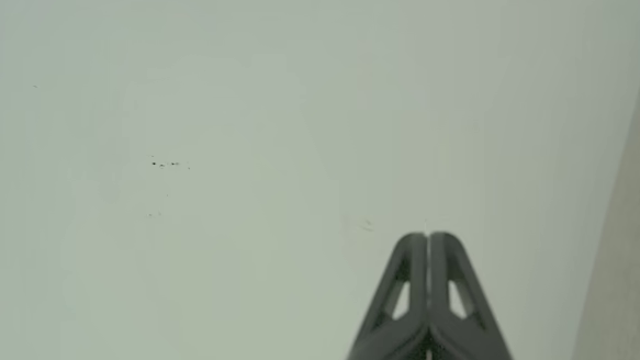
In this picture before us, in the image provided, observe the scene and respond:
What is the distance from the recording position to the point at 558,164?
60.2 centimetres

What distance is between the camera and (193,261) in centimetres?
79.2

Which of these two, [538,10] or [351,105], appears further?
[351,105]

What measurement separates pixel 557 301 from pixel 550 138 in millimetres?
266

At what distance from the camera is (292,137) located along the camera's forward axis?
25.99 inches

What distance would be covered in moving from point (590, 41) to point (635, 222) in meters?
0.27

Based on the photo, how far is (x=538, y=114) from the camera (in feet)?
1.89

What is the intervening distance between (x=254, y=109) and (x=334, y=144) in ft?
0.32

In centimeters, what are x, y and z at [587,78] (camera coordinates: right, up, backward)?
(28.5, 11.1, -54.1)

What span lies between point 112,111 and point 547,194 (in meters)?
0.53

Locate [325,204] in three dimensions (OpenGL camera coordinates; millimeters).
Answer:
(8, -32, -701)

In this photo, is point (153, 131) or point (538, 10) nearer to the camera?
point (538, 10)

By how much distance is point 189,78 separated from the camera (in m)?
0.65

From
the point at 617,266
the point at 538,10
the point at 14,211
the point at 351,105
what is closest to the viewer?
the point at 617,266

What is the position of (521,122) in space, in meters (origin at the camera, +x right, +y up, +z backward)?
(0.228, 0.067, -0.585)

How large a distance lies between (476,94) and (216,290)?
47.2 centimetres

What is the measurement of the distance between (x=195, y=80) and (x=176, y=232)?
226 millimetres

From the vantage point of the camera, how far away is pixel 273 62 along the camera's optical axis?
0.61 meters

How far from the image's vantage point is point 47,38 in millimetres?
655

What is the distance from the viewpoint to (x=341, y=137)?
64.6cm

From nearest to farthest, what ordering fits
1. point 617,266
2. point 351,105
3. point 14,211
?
point 617,266 → point 351,105 → point 14,211

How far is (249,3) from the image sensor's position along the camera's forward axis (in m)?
0.59

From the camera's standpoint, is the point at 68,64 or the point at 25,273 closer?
the point at 68,64
